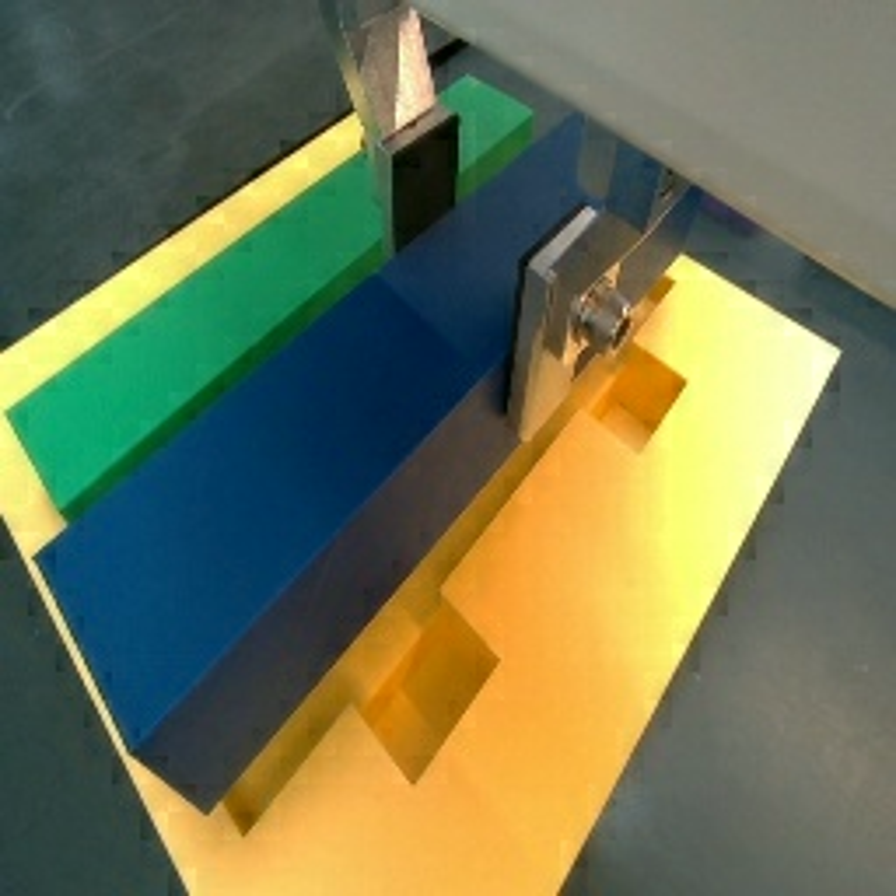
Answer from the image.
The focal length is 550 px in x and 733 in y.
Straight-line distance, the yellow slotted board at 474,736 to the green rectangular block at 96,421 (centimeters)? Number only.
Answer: 12.1
